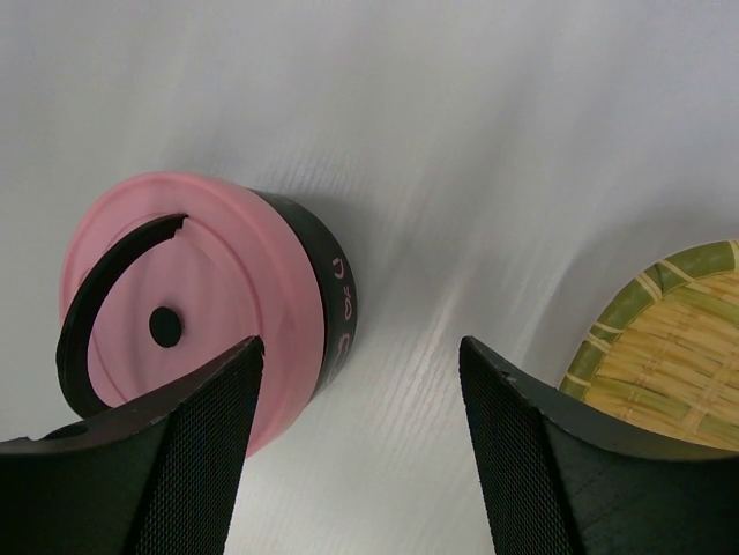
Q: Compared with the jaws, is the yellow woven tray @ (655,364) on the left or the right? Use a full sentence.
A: With respect to the fingers, the yellow woven tray @ (655,364) is located on the right.
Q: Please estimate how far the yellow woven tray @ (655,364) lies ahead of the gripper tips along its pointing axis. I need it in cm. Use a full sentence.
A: The gripper's remaining advance to be level with the yellow woven tray @ (655,364) is 0.8cm.
